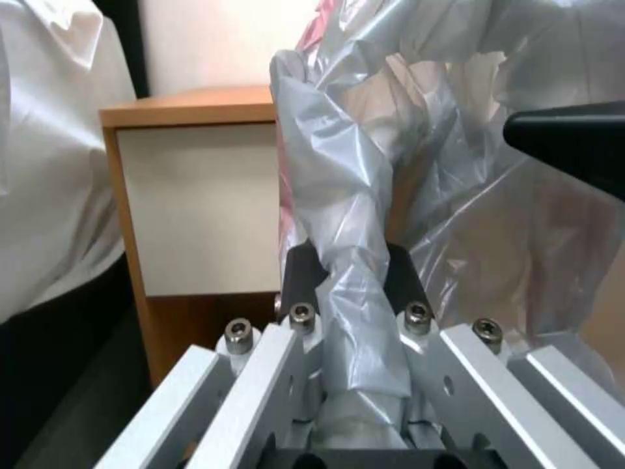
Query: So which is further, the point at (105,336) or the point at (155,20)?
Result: the point at (155,20)
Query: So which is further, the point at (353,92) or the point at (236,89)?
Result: the point at (236,89)
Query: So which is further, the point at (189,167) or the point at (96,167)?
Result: the point at (96,167)
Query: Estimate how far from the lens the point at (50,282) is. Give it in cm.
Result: approx. 32.3 cm
